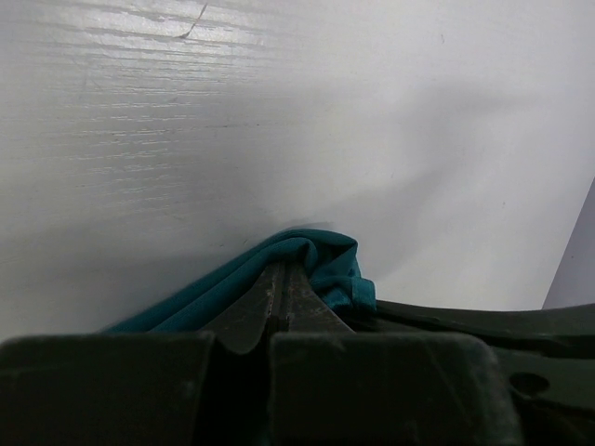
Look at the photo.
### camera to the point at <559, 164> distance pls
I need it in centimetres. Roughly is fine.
Roughly 36 cm from the viewpoint.

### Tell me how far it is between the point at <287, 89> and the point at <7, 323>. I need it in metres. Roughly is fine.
The distance is about 0.11 m.

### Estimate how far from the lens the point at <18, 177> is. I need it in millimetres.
87 mm from the camera.

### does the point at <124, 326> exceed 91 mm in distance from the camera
yes

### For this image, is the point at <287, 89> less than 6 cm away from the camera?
no

